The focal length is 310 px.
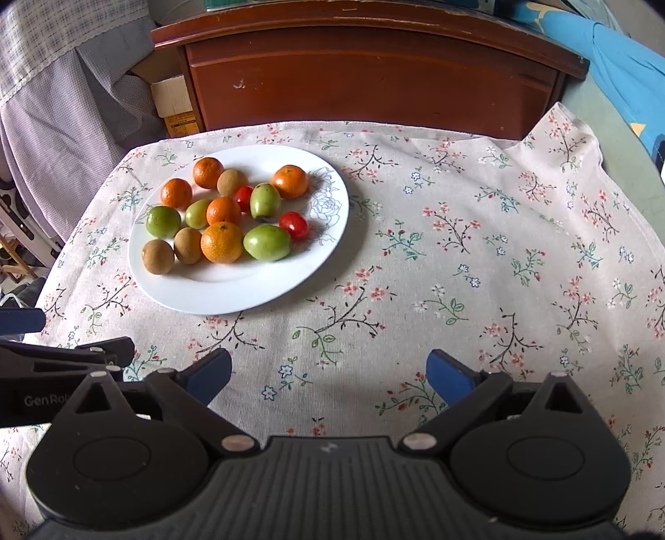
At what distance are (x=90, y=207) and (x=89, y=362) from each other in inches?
12.18

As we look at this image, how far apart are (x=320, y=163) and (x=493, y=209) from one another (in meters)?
0.18

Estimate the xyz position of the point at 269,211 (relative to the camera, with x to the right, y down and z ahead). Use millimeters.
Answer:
(-49, -56, 247)

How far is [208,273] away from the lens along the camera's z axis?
0.23 metres

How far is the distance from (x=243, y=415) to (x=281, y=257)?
0.12m

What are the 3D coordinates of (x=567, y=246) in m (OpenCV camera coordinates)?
(0.243, -0.034, 0.244)

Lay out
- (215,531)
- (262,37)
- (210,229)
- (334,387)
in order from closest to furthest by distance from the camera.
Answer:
(215,531) < (334,387) < (210,229) < (262,37)

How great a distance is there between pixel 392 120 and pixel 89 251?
0.38 meters

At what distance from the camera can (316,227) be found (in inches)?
9.82

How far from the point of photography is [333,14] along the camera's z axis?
0.705 ft

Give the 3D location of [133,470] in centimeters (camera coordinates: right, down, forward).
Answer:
(-3.6, 3.6, 4.1)

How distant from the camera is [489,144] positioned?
0.31 metres

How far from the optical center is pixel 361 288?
0.23 m

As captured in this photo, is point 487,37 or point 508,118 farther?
point 508,118

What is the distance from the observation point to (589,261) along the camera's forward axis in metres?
0.23

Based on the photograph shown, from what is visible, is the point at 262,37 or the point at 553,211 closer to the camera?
the point at 262,37

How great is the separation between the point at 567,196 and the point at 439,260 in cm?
20.4

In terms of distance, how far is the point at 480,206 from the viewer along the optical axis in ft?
0.89

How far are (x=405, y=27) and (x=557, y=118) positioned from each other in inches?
7.27

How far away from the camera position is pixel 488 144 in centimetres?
31.4

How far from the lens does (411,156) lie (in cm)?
30.2

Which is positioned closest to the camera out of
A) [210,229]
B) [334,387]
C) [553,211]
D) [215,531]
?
[215,531]

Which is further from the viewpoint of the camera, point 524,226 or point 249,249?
point 524,226
